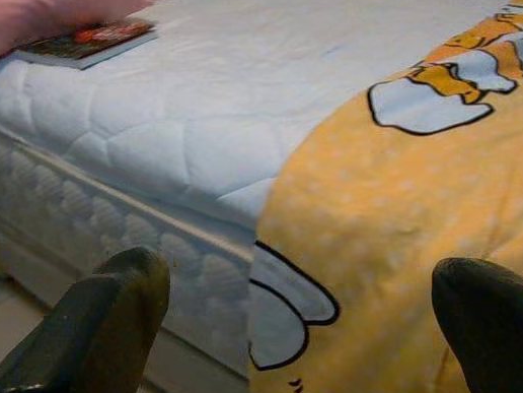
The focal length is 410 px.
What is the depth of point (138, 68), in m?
0.630
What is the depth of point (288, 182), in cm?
38.8
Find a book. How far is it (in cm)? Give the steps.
Location: (86, 47)
Edge pixels: (31, 62), (154, 29)
Span in pixels = √((154 - 31)² + (62 - 29)²) = 127 px
True span ≈ 22.2 cm
Distance = focal length × true span / span in pixels = 410 × 22.2 / 127 = 71.7 cm
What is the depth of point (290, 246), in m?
0.363
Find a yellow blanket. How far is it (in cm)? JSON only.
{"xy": [463, 157], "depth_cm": 35.5}
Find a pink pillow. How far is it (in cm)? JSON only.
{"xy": [28, 20], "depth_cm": 68.0}
